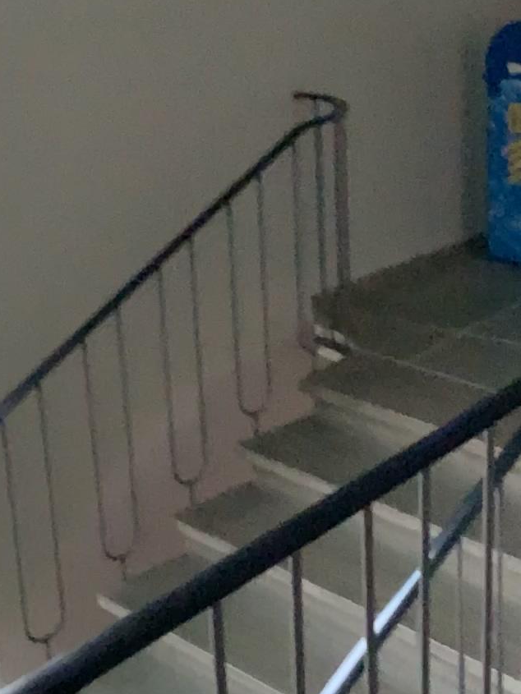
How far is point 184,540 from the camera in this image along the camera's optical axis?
14.7 ft

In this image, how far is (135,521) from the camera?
4567mm

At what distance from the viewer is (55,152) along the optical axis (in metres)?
4.37

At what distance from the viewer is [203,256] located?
4.90 meters

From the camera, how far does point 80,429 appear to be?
14.9 ft

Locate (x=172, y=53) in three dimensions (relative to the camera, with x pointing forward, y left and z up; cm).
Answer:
(469, 31, 103)

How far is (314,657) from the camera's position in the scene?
381 centimetres

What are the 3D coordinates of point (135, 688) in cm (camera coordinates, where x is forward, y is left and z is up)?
(391, 37, -101)

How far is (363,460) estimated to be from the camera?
4364 millimetres

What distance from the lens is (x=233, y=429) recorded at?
4.72 meters

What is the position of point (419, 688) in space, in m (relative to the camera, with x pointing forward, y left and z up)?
(2.14, -0.26, -0.56)

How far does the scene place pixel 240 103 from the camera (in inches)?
197
